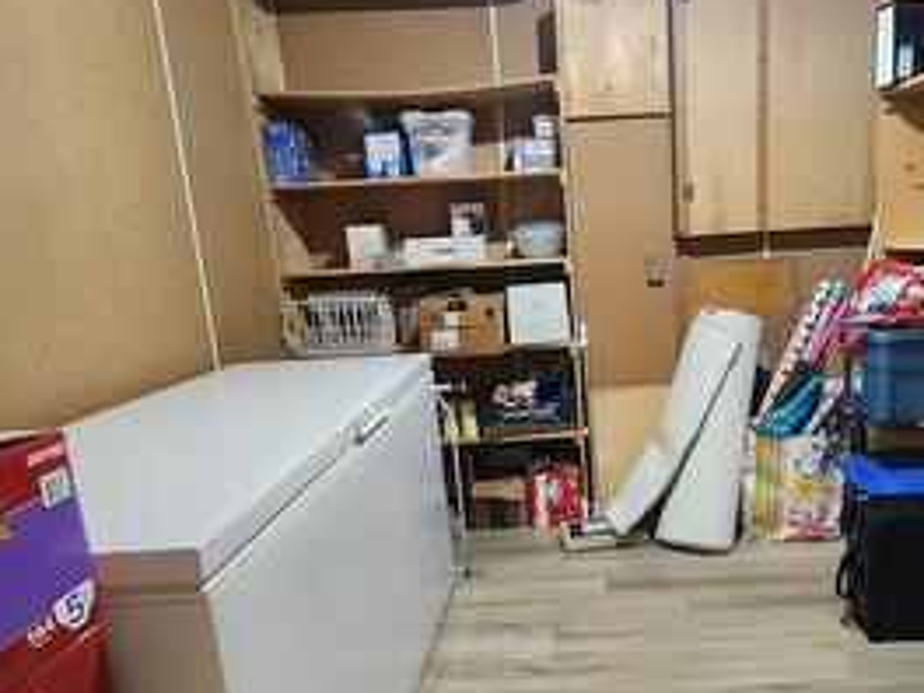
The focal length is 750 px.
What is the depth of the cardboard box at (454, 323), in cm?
289.5
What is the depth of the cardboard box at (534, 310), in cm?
296.7
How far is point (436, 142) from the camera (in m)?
2.91
